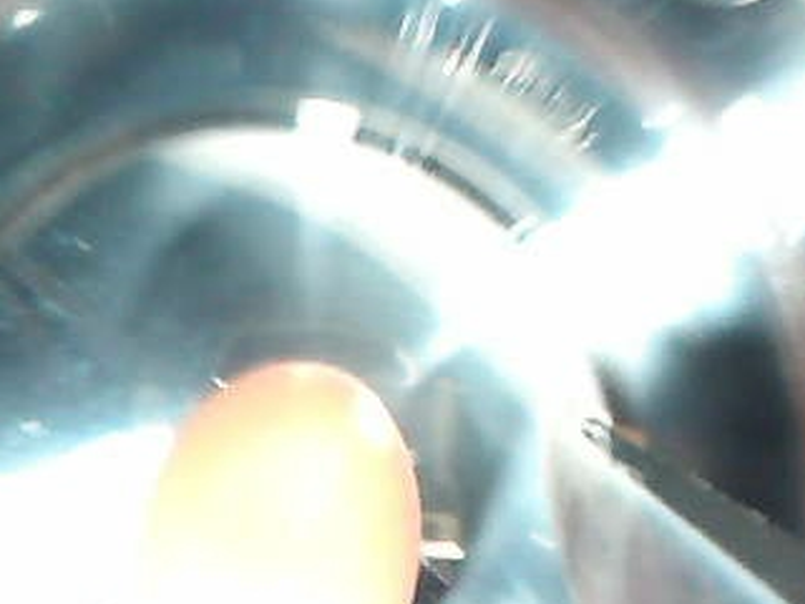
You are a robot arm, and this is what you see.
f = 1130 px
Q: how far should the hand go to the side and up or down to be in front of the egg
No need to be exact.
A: You point straight at the egg after moving 0.00 m to the right and 0.06 m down.
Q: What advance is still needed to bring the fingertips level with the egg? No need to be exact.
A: For the fingertips to be even with the egg, the arm must advance 0.04 m.
